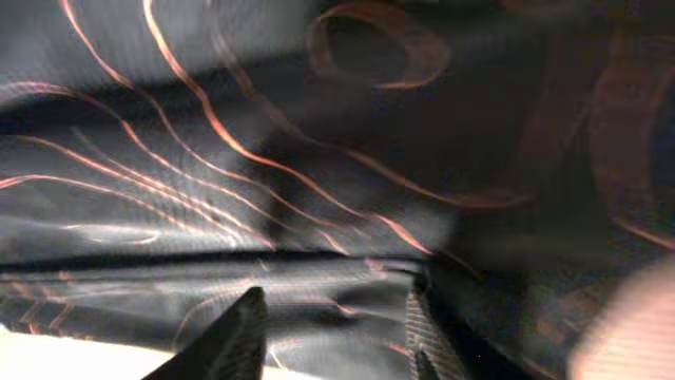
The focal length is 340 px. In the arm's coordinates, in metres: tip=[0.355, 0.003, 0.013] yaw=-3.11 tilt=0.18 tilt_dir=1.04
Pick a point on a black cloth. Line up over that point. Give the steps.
Black cloth: at (315, 158)
Spot straight below the gripper: (339, 267)
Gap right in the picture ≈ -0.007 m
Gap up in the picture ≈ 0.036 m
Picture right, in the arm's axes = (cos(yaw), sin(yaw)) = (cos(-3.11), sin(-3.11)) = (-1.000, -0.032)
Picture up, in the arm's axes = (-sin(yaw), cos(yaw)) = (0.032, -1.000)
Move = gap right × picture right + gap up × picture up = -0.007 × (-1.000, -0.032) + 0.036 × (0.032, -1.000) = (0.008, -0.036) m
Goal = tip + move = (0.355, 0.003) + (0.008, -0.036) = (0.363, -0.033) m
Length of the move = √(0.008² + (-0.036)²) = 0.037 m
Lined up to begin with (within 0.02 m)? 0.037 ≥ 0.02, so no
